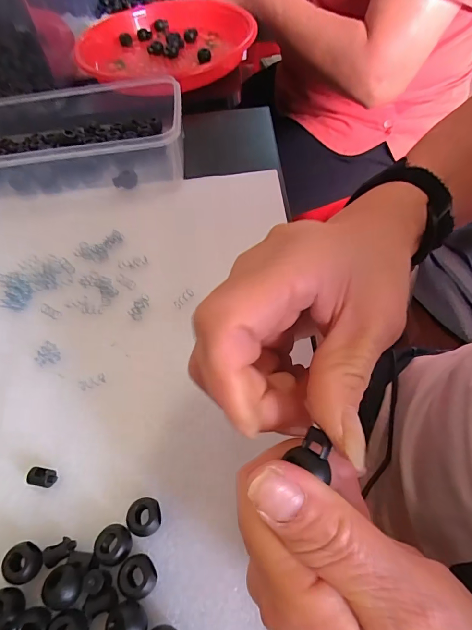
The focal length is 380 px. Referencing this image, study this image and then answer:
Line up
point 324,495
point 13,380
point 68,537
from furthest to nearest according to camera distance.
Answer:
point 13,380 > point 68,537 > point 324,495

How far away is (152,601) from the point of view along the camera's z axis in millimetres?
167

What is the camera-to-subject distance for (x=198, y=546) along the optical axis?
0.181 meters

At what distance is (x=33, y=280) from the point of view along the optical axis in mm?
293

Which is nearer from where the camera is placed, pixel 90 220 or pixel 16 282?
pixel 16 282

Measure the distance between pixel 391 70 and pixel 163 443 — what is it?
590mm

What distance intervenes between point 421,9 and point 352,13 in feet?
0.309

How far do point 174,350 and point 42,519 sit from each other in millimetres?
118

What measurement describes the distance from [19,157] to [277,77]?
617 millimetres

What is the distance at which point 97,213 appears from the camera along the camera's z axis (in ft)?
1.106

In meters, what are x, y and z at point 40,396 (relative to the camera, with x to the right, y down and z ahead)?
(-0.124, 0.053, 0.232)

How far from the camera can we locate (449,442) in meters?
0.282

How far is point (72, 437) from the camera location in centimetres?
21.6

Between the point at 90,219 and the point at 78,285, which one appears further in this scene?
the point at 90,219

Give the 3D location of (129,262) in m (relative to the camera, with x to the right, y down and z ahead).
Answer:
(-0.084, -0.039, 0.295)

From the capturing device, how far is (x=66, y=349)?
9.90 inches

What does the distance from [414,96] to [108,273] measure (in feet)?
2.189

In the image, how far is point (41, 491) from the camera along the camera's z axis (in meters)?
0.199

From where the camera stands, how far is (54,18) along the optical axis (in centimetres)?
58.7

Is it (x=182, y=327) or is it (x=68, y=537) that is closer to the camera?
(x=68, y=537)

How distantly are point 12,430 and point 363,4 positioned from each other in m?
0.681

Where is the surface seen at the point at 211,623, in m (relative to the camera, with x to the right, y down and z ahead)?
(-0.011, 0.140, 0.162)

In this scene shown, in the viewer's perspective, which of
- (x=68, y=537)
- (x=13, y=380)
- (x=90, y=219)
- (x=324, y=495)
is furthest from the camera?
(x=90, y=219)
